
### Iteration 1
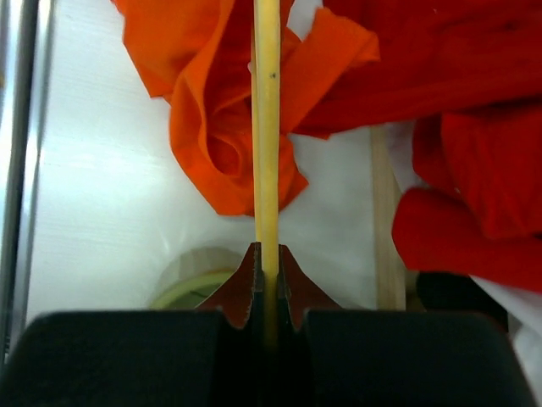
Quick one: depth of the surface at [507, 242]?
231 mm

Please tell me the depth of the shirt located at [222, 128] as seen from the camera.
356 mm

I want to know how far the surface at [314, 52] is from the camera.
362 mm


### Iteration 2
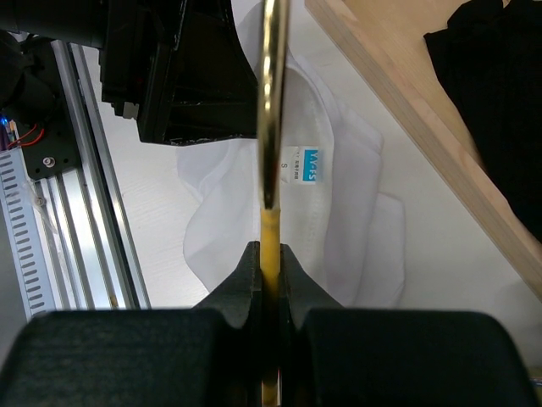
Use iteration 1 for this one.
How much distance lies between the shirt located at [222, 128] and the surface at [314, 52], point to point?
132 mm

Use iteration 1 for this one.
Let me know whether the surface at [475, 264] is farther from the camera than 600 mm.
No

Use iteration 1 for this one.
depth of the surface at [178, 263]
391 mm

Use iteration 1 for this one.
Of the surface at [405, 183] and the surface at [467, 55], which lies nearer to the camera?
The surface at [467, 55]

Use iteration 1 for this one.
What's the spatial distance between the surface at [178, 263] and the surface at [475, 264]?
302 mm

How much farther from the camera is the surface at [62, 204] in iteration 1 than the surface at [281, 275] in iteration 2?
282 mm

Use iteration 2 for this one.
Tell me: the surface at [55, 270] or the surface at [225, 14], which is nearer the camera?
The surface at [225, 14]

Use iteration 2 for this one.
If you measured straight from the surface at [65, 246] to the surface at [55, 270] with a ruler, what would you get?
33 mm

